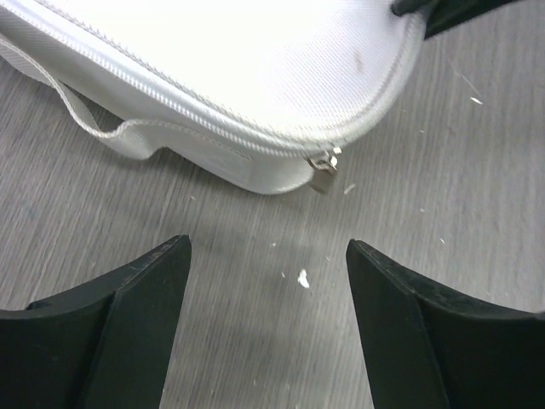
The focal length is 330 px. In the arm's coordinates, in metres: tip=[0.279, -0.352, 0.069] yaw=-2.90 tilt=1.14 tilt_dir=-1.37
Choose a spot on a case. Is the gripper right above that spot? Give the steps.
Case: pixel (258, 89)
Going straight down, the gripper lands at: (259, 255)
Error right in the image ≈ -0.009 m
Error up in the image ≈ 0.048 m
Image right, in the arm's axes = (cos(yaw), sin(yaw)) = (cos(-2.90), sin(-2.90)) = (-0.971, -0.239)
Image up, in the arm's axes = (-sin(yaw), cos(yaw)) = (0.239, -0.971)
Move = error right × image right + error up × image up = -0.009 × (-0.971, -0.239) + 0.048 × (0.239, -0.971) = (0.020, -0.044) m
Goal = tip + move = (0.279, -0.352) + (0.020, -0.044) = (0.299, -0.396) m
Length of the move = √(0.020² + (-0.044)²) = 0.048 m
Lined up (within 0.02 m)? 0.048 ≥ 0.02, so no
